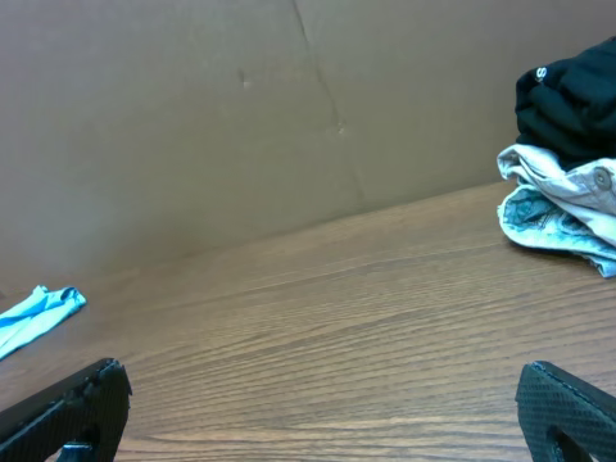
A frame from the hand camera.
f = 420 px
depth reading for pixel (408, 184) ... 61.9 cm
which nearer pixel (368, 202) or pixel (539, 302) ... pixel (539, 302)
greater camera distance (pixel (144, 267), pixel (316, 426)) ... pixel (144, 267)
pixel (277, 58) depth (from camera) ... 55.6 cm
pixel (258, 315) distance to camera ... 49.5 cm
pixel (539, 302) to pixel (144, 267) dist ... 66.3 cm
